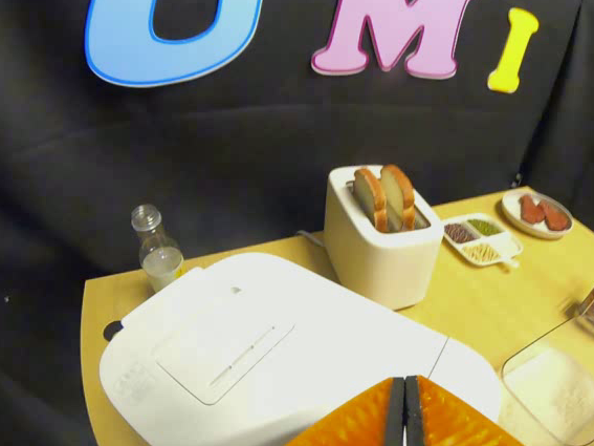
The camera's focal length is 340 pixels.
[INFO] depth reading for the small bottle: 399 mm
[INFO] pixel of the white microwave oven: not in view
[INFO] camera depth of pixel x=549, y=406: 295 mm
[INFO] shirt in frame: 0
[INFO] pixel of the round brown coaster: round brown coaster not visible
